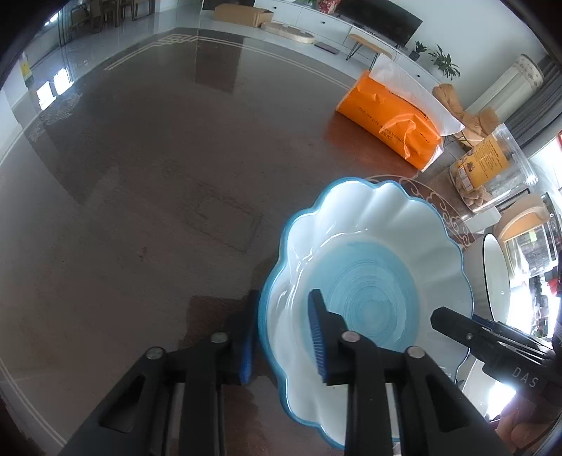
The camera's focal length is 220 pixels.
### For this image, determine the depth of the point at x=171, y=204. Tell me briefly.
Estimated at 141 mm.

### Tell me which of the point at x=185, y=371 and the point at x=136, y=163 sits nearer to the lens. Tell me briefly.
I'd say the point at x=185, y=371.

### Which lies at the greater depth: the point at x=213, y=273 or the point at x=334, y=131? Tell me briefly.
The more distant is the point at x=334, y=131.

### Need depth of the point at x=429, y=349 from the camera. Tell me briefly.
Somewhere near 137 mm.

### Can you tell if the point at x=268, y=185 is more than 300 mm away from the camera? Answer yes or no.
No

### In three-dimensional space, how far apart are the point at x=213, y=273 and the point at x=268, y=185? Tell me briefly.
~80 mm

